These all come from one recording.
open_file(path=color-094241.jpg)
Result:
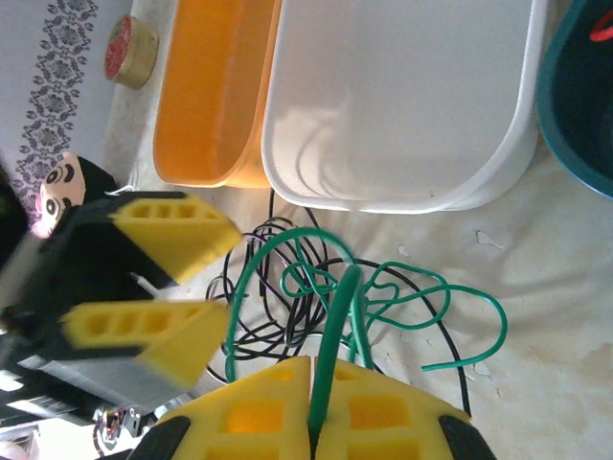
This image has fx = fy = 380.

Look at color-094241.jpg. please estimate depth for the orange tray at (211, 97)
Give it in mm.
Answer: Approx. 397 mm
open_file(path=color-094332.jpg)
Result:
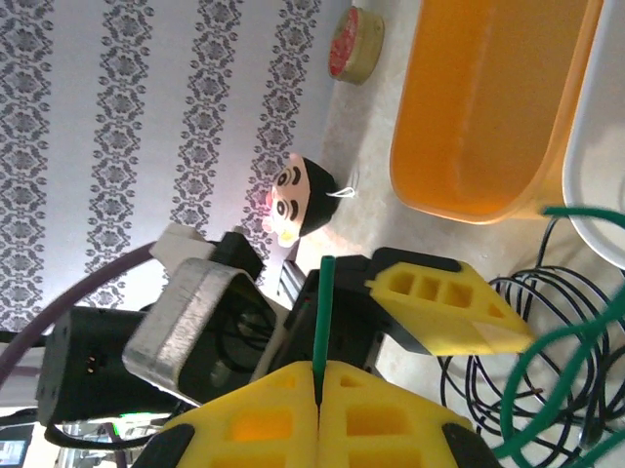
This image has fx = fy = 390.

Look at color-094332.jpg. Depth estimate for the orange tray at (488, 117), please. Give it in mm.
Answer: Approx. 320 mm
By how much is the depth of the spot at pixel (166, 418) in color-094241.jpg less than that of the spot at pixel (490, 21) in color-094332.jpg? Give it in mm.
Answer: 264 mm
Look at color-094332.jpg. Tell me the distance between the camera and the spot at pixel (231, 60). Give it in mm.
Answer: Approx. 660 mm
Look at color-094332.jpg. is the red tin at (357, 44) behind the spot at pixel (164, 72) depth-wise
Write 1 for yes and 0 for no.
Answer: 0
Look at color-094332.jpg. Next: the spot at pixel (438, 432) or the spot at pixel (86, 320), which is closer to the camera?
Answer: The spot at pixel (438, 432)
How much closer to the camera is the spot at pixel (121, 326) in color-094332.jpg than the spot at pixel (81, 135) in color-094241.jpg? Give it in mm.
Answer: 496 mm
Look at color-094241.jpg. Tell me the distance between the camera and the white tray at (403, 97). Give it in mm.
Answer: Approx. 256 mm
